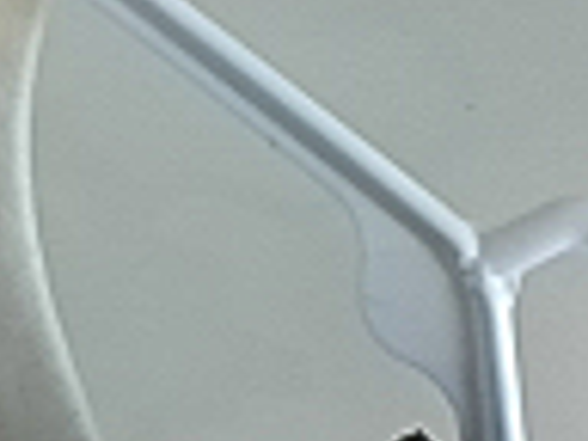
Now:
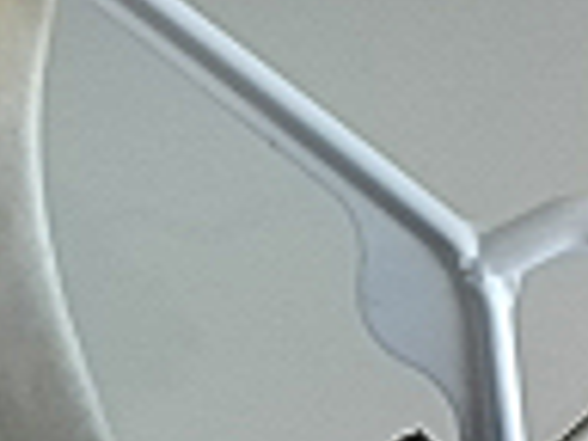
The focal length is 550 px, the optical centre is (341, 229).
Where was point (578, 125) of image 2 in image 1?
out of view
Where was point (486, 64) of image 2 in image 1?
out of view
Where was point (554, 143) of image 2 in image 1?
[497, 2]
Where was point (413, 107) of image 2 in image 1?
out of view
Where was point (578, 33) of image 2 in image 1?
out of view
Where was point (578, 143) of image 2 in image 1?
[529, 2]
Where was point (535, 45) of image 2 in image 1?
out of view
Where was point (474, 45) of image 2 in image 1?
out of view
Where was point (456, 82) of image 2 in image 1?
out of view
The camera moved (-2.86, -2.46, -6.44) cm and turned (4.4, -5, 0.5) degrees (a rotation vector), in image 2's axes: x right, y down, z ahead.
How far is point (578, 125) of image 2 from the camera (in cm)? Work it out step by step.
Match in image 1: out of view, so can't triangulate
Estimated depth ≈ 25.1 cm
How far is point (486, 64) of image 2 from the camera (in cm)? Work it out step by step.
Match in image 1: out of view, so can't triangulate
Estimated depth ≈ 26.4 cm
